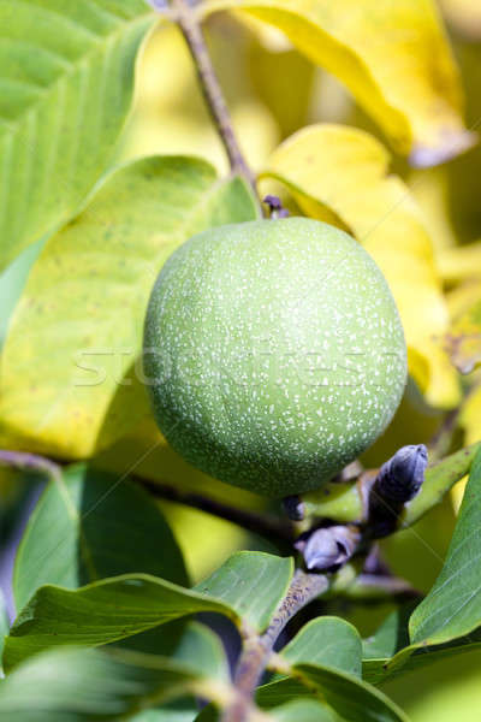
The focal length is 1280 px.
| the dark bud at (x=396, y=487) len | 17 millimetres |
| width of the dark bud at (x=396, y=487) in scene | 7 millimetres |
| the green walnut grip opening | 44 millimetres |
